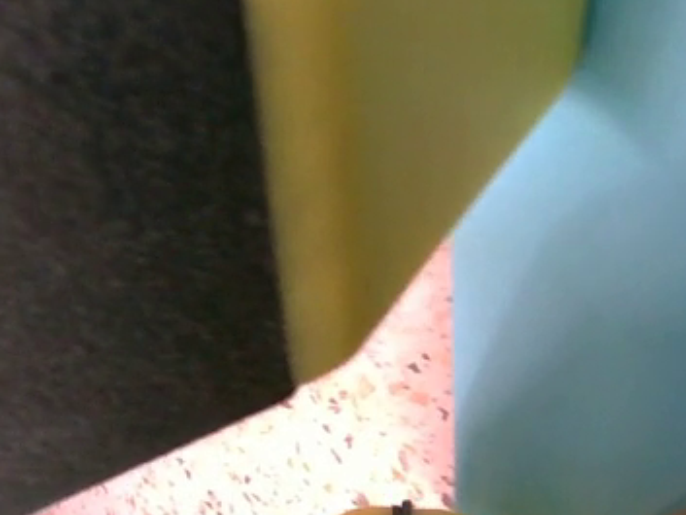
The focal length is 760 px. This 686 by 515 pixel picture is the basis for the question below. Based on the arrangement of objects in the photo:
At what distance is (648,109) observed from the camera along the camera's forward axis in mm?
67

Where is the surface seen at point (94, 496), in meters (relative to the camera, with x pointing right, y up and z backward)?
(-0.073, -0.071, -0.228)

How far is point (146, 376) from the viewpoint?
0.051m

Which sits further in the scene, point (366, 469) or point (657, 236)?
point (366, 469)

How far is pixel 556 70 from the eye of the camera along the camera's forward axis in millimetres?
67

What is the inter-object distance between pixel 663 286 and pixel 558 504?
1.23 inches

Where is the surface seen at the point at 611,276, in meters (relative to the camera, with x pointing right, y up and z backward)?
(0.027, -0.002, -0.074)

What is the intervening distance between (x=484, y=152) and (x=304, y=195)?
0.068ft

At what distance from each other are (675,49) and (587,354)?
0.104 feet

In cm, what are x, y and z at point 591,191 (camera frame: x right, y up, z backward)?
(2.4, 0.6, -7.3)

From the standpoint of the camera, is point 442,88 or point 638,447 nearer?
point 442,88

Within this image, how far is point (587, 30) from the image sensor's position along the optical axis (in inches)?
2.74

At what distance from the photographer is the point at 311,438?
0.125 metres

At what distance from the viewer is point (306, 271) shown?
0.048 m

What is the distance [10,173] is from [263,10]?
0.051ft

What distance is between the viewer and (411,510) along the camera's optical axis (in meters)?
0.087

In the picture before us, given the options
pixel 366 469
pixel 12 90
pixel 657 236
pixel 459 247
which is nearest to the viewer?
pixel 12 90

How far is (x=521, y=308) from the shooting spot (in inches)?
3.30

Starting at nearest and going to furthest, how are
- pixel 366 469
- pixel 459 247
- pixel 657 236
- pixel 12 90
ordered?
pixel 12 90 → pixel 657 236 → pixel 459 247 → pixel 366 469

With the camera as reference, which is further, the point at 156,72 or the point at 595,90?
the point at 595,90

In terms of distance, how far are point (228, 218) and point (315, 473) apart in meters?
0.091

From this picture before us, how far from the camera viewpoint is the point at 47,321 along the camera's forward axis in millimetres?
46
